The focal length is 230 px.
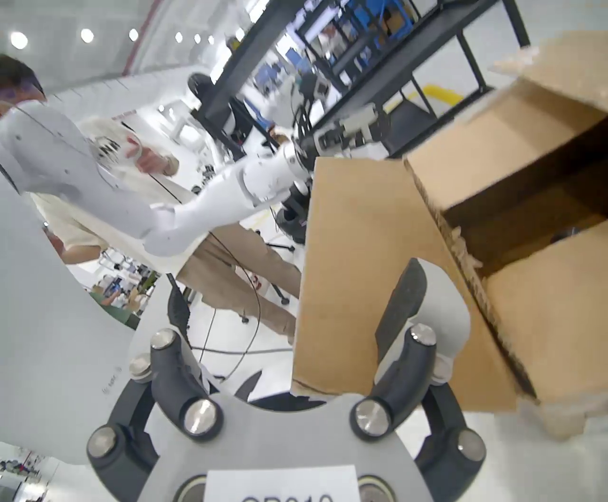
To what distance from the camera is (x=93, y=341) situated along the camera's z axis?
0.308 meters

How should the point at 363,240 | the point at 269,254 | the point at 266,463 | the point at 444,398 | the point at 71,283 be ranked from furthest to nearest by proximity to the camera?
the point at 269,254, the point at 71,283, the point at 363,240, the point at 444,398, the point at 266,463

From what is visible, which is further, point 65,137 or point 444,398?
point 65,137

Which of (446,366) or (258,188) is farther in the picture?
(258,188)

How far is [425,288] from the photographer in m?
0.079

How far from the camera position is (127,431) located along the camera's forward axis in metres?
0.063

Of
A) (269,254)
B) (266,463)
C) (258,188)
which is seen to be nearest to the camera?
(266,463)

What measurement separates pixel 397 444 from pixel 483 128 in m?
0.327

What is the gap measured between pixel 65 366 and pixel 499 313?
1.527 feet

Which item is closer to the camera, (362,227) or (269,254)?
(362,227)

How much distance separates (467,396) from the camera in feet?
0.396

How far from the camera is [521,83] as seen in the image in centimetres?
23.1

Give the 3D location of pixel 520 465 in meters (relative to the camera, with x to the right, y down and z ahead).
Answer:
(0.202, 0.195, 0.173)

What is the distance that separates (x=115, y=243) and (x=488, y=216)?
95.1 centimetres

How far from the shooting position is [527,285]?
0.149 metres

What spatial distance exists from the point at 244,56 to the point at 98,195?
48.8 centimetres

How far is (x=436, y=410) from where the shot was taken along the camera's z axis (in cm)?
7.3

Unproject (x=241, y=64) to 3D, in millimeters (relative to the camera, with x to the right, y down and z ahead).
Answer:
(-145, -487, 599)

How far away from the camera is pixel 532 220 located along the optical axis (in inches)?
10.92

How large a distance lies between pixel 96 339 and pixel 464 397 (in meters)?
0.420

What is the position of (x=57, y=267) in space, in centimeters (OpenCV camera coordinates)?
(-30.2, 2.8, 28.0)

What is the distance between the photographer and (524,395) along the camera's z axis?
11.4 cm

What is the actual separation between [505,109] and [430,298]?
300 mm
